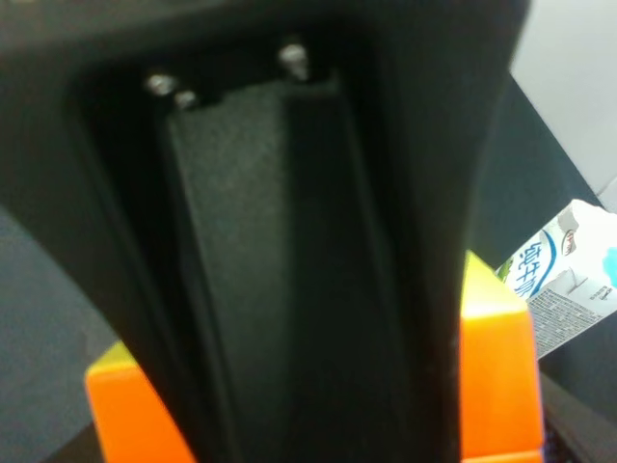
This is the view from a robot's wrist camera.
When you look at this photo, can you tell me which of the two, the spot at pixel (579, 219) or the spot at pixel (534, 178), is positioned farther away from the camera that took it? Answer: the spot at pixel (534, 178)
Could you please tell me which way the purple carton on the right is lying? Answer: The carton is mostly white, not purple; it's lying at a slant.
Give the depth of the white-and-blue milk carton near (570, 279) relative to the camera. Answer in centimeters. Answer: 33.7 centimetres
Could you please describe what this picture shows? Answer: A large, blurry black gripper part fills the middle of the view, with orange and yellow pieces on either side of it and a printed drink carton lying on a dark surface to the right.
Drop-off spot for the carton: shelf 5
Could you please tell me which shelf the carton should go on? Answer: Shelf 5.
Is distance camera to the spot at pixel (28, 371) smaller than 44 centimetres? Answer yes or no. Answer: yes
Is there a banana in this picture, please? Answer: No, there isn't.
